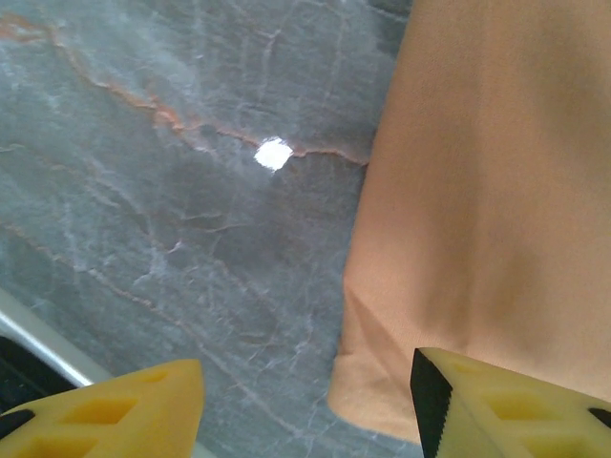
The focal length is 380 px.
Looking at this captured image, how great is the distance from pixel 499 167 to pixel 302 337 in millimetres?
76

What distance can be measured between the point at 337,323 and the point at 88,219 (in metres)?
0.091

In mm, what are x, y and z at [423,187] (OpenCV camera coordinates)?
(29, -10, 89)

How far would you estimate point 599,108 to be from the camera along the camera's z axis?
0.072m

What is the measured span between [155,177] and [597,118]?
0.109 m

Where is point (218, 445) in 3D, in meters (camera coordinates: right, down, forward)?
(-0.037, 0.095, 0.165)

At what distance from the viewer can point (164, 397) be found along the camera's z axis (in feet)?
0.237

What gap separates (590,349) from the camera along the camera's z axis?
0.094 meters

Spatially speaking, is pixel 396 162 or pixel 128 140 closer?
pixel 396 162

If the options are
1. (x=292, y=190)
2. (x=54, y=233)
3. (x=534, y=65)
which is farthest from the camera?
(x=54, y=233)

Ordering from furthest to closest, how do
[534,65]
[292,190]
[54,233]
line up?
[54,233], [292,190], [534,65]

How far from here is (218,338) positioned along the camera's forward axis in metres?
0.134

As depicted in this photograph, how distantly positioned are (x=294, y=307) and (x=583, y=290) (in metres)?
0.076

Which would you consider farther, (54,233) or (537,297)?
(54,233)

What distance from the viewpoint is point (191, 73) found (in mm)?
94

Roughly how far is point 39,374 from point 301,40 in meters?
0.191

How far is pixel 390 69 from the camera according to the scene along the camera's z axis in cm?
8.0

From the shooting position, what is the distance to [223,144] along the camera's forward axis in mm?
100

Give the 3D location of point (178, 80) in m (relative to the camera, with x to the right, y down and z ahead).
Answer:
(-0.032, -0.038, 0.096)

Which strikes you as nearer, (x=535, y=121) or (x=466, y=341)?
(x=535, y=121)

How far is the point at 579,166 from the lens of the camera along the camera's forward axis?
0.077m

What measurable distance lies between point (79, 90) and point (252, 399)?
0.120 meters

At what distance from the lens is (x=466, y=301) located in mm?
98
